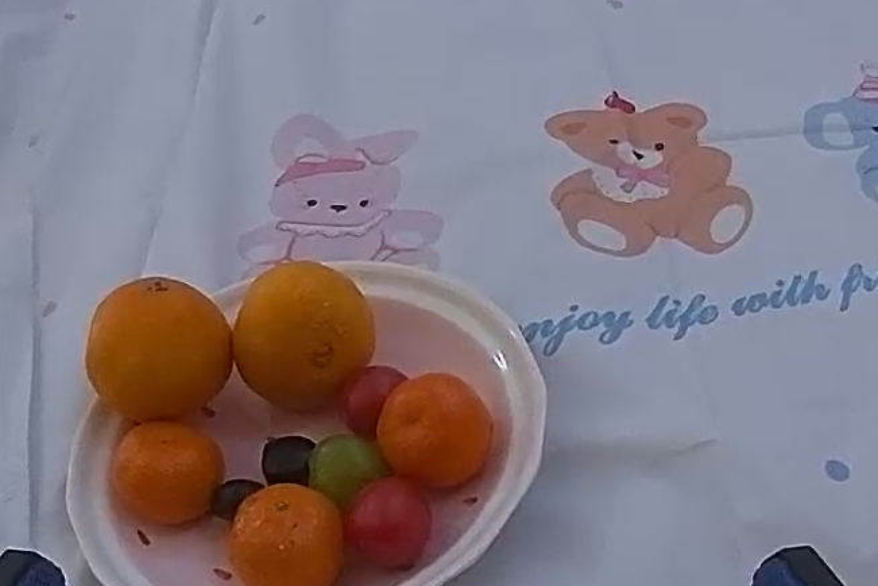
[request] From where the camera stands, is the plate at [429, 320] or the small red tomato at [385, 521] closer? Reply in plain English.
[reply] Between the plate at [429, 320] and the small red tomato at [385, 521], the one more in the foreground is the small red tomato.
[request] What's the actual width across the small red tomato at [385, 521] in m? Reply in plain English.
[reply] The span of the small red tomato at [385, 521] from edge to edge is 0.030 m.
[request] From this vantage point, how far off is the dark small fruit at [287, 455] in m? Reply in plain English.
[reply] The depth of the dark small fruit at [287, 455] is 0.329 m.
